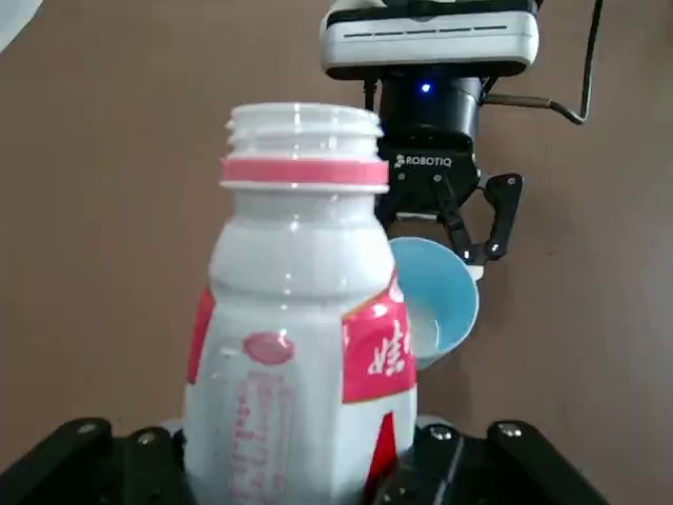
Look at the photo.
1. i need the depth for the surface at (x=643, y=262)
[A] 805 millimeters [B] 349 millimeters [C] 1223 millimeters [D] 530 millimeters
[B] 349 millimeters
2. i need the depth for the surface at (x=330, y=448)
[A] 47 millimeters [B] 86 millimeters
[B] 86 millimeters
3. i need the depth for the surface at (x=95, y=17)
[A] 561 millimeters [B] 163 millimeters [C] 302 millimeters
[A] 561 millimeters
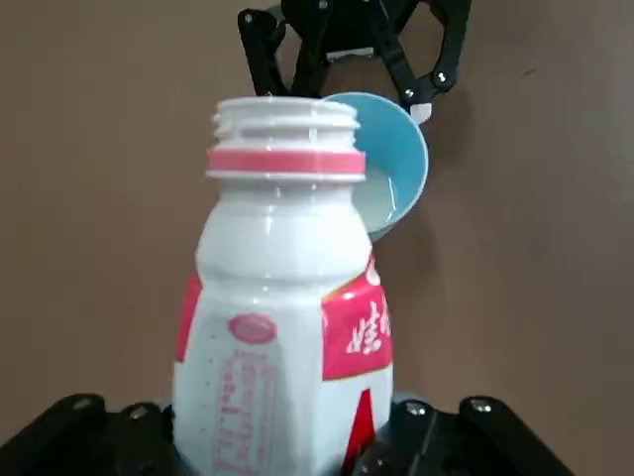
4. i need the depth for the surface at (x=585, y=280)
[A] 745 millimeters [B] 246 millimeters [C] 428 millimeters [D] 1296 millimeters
[B] 246 millimeters
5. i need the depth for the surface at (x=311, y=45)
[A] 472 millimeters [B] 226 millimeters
[B] 226 millimeters
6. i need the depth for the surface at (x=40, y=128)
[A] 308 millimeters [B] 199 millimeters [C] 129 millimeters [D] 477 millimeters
[A] 308 millimeters
